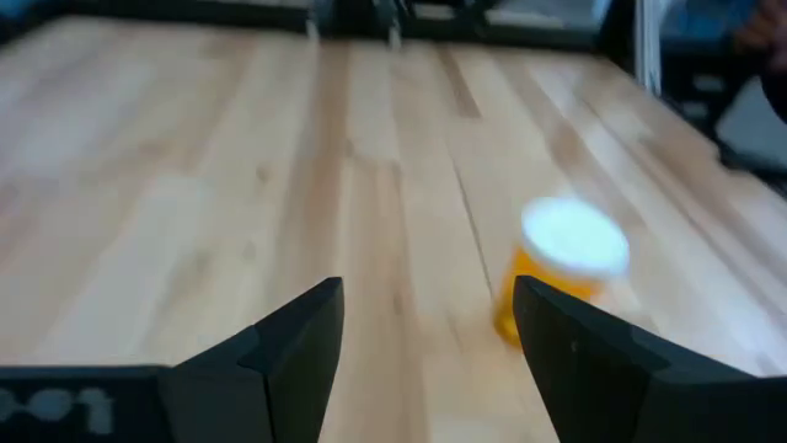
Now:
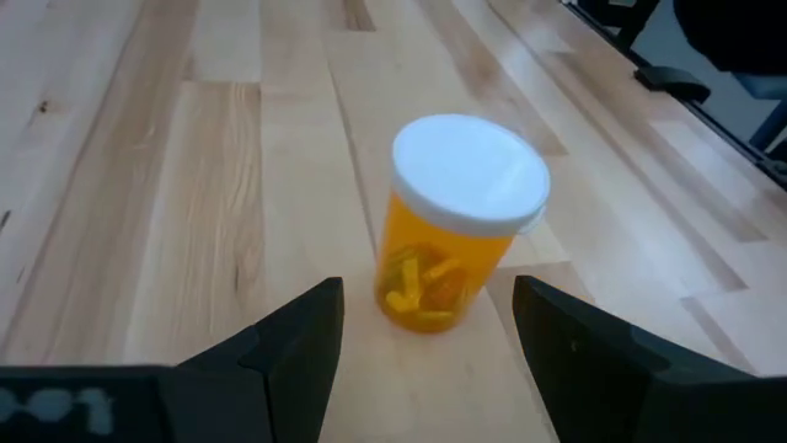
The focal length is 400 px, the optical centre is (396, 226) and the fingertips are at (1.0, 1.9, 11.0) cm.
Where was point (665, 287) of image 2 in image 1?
[735, 341]
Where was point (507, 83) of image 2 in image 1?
[591, 161]
